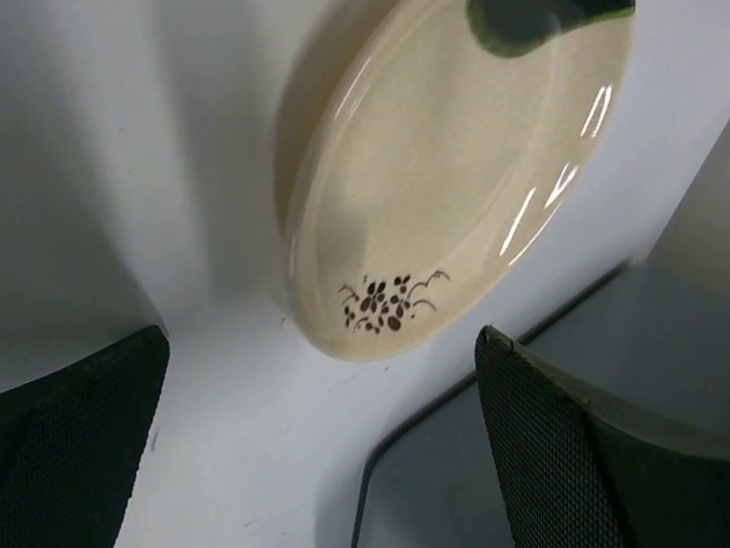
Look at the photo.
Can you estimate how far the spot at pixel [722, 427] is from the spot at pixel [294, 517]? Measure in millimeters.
246 mm
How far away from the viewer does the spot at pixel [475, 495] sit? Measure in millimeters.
293 mm
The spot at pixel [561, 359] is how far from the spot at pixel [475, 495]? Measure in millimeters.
118 mm
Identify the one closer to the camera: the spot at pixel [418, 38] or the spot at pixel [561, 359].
The spot at pixel [418, 38]
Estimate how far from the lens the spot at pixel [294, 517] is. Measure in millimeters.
295 mm
